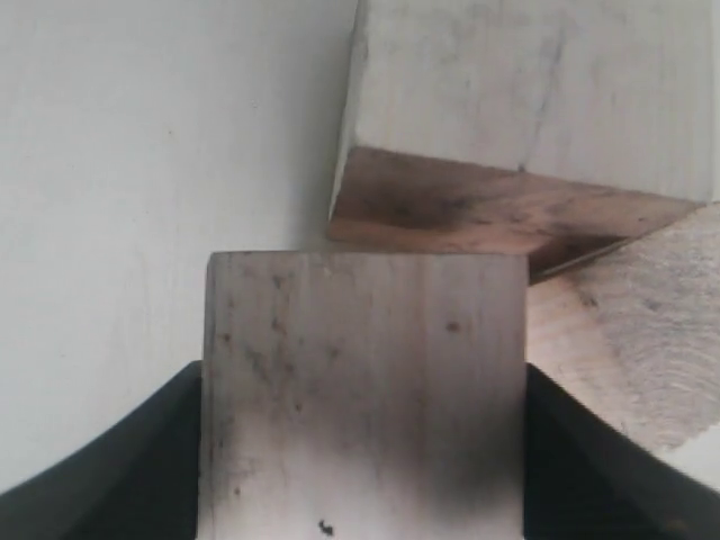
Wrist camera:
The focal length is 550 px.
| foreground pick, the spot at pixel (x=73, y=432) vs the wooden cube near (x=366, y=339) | wooden cube near (x=366, y=339) |
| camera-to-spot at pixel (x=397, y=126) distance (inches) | 4.5 |
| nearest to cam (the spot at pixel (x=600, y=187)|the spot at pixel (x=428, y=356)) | spot at pixel (x=428, y=356) |
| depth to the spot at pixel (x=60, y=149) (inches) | 7.4 |
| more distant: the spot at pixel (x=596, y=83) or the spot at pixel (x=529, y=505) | spot at pixel (x=596, y=83) |
